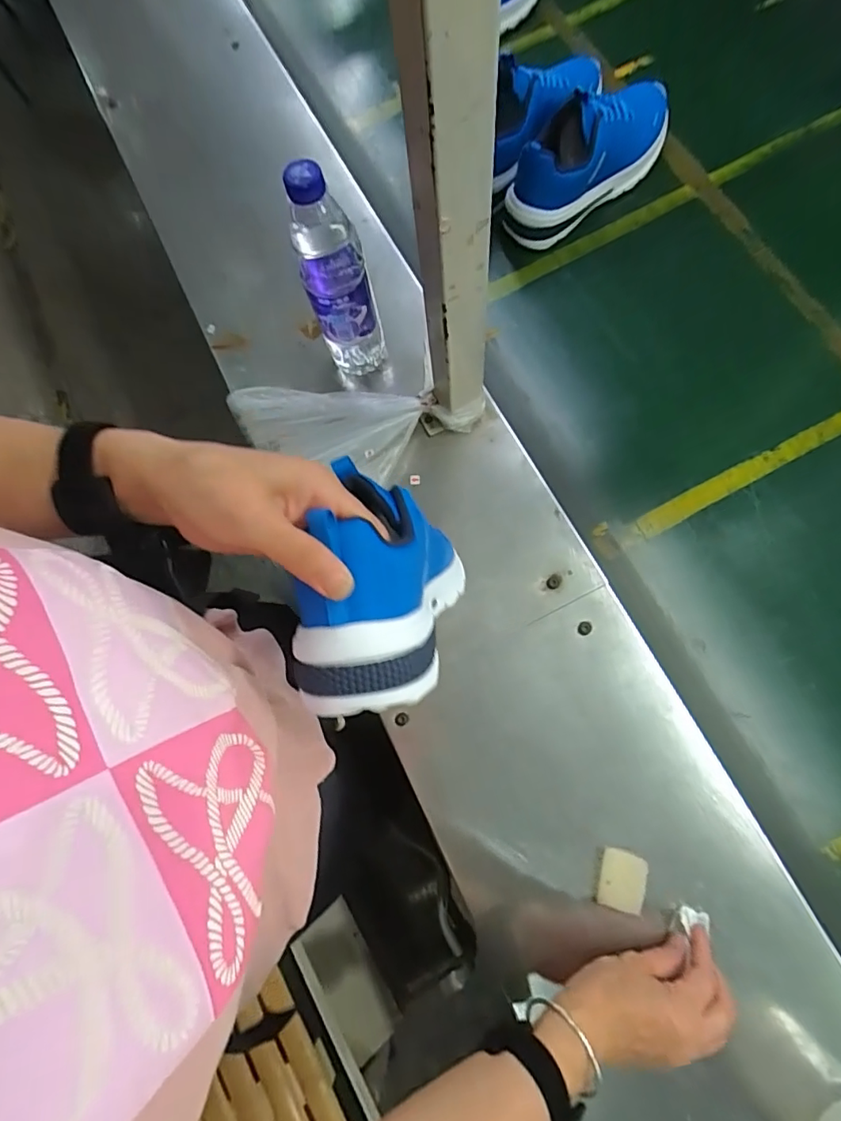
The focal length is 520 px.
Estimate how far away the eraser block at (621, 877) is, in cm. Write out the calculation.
Edge pixels: (627, 850), (617, 910)
Real span across the line of sight ~ 5.4 cm
Span in pixels = sqrt((627 - 617)**2 + (910 - 850)**2) = 61 px
Distance from the camera = focal length * real span / span in pixels = 520 * 5.4 / 61 = 46.0 cm
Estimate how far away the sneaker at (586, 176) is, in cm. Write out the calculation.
Edge pixels: (509, 235), (662, 83)
Real span across the line of sight ~ 26.4 cm
Span in pixels = sqrt((662 - 509)**2 + (235 - 83)**2) = 216 px
Distance from the camera = focal length * real span / span in pixels = 520 * 26.4 / 216 = 63.6 cm
